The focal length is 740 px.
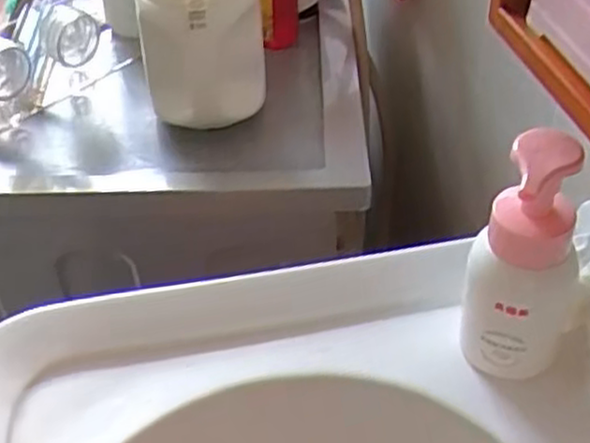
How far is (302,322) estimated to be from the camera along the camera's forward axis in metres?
0.516

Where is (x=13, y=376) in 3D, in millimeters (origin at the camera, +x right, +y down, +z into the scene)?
(-189, 104, 494)

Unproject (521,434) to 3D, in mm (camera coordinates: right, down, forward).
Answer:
(138, 130, 457)

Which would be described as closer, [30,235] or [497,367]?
[497,367]

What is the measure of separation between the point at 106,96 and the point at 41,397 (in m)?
0.467

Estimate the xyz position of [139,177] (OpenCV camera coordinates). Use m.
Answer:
(-0.152, -0.043, 0.722)

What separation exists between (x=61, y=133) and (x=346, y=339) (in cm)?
45.3

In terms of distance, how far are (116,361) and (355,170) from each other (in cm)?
29.7

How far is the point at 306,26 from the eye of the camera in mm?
933

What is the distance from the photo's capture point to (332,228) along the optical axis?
73.2 centimetres

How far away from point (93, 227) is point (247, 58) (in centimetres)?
21.7

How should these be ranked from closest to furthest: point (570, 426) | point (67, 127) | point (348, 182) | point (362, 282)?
1. point (570, 426)
2. point (362, 282)
3. point (348, 182)
4. point (67, 127)

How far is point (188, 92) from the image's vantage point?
0.726 meters

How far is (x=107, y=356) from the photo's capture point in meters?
0.506

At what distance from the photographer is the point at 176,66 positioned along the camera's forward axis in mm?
702

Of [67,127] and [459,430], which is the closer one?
[459,430]

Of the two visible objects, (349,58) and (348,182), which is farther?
(349,58)

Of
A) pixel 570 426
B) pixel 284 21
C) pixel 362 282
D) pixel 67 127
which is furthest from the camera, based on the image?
pixel 284 21

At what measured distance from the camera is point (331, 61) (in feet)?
3.266

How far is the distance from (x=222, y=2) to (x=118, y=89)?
9.32 inches

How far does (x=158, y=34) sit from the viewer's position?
2.304 feet

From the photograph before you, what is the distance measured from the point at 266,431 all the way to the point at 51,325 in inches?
6.80

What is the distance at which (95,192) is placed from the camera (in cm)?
72.2
